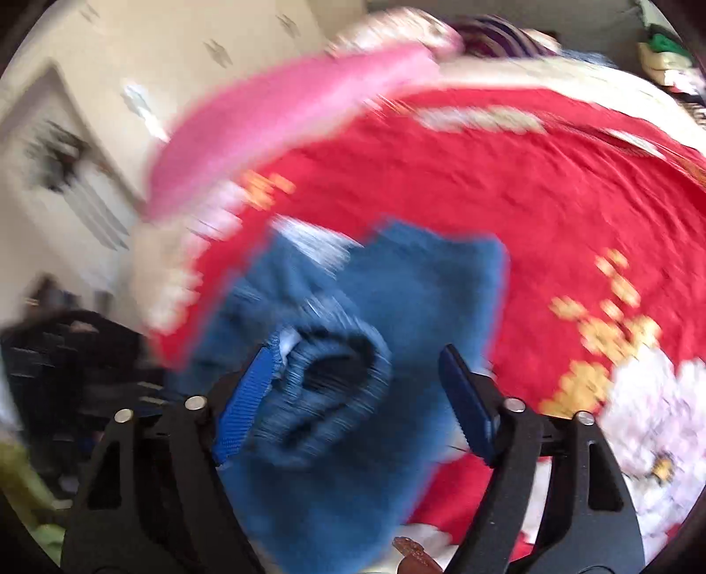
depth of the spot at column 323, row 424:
117 millimetres.
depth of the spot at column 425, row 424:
106 millimetres.
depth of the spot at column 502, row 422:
65 millimetres.
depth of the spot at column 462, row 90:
428 millimetres.
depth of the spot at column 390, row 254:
169 millimetres.
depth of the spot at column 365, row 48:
763 millimetres.
